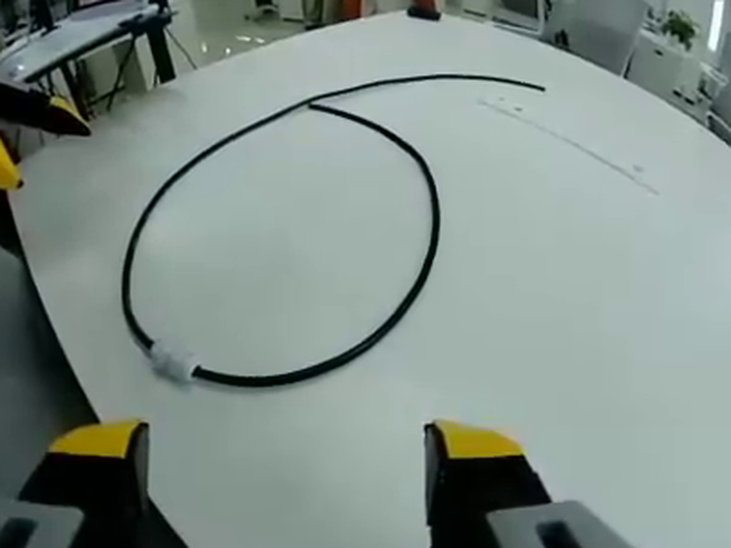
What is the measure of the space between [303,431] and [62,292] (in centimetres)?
23.4

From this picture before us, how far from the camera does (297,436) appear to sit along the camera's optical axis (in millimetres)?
199

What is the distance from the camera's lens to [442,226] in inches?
12.54

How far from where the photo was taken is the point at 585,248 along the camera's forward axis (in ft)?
1.03

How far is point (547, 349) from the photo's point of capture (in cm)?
24.5

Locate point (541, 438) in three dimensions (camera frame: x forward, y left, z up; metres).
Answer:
(0.203, -0.114, -0.100)

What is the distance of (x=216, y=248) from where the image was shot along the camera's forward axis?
11.36 inches

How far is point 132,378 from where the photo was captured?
209 millimetres

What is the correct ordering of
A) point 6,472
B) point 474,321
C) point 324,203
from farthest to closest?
point 324,203
point 474,321
point 6,472

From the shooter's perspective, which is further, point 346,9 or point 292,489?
point 346,9

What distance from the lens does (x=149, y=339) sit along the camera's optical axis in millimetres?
225

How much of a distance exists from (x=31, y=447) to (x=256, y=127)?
1.320ft

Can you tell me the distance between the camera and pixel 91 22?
1.351 ft

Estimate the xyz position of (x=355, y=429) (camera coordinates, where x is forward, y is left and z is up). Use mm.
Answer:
(205, 3, -88)

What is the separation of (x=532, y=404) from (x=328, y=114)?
0.39m

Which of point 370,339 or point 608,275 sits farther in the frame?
point 608,275

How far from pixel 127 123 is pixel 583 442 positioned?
62.7 cm

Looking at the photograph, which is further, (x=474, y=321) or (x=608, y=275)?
(x=608, y=275)

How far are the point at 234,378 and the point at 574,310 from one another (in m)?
0.25

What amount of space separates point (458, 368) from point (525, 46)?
2.961 feet

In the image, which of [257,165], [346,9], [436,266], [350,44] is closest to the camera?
[436,266]

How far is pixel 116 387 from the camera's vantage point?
20.3cm

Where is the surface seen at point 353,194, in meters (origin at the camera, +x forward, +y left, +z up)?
(0.340, 0.010, 0.072)
